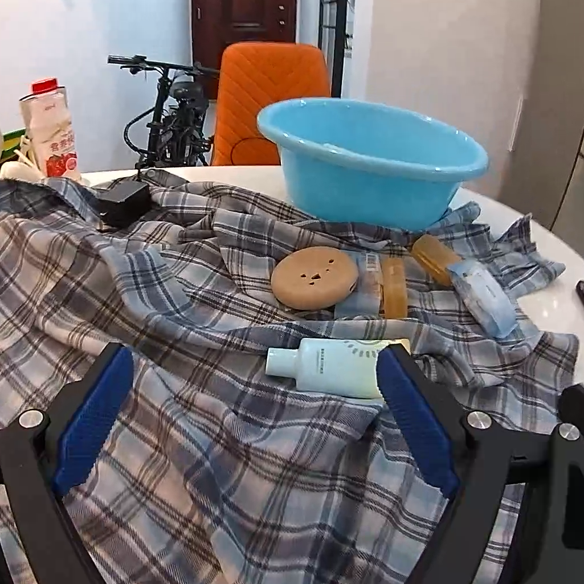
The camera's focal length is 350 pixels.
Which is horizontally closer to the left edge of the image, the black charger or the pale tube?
the black charger
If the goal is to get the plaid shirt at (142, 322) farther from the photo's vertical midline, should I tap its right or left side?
right
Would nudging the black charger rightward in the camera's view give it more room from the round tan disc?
no
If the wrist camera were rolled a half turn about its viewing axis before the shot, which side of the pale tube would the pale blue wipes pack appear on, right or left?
left
